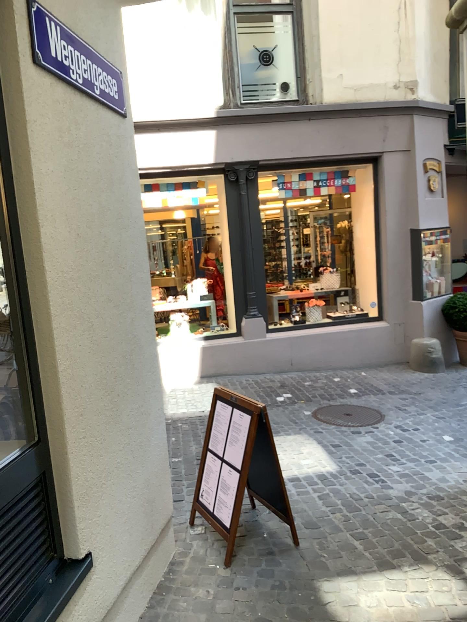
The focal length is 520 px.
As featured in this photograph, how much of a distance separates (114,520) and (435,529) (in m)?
1.90

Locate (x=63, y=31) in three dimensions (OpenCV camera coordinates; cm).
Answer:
(-62, -100, 188)

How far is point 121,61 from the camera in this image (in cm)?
249

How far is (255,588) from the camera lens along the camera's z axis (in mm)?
2525

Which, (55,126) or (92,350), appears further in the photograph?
(92,350)

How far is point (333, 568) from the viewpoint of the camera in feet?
8.73

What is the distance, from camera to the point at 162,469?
2826 millimetres

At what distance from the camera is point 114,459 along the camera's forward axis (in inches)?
84.1

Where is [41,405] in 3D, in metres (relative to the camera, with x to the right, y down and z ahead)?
(-0.65, 0.33, 1.76)

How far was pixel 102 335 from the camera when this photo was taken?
6.92 ft

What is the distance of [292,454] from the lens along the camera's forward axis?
4.23 m

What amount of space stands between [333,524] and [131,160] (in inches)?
92.5

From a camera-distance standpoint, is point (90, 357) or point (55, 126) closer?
point (55, 126)

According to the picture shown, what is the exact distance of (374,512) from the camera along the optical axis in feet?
10.6

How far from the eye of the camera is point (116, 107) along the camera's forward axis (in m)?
2.38

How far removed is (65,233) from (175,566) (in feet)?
6.05

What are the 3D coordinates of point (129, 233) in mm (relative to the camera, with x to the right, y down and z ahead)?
(-494, -356, 2443)

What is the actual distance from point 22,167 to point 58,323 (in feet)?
1.69

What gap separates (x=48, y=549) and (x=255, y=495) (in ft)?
4.55

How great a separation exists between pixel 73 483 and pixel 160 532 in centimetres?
116
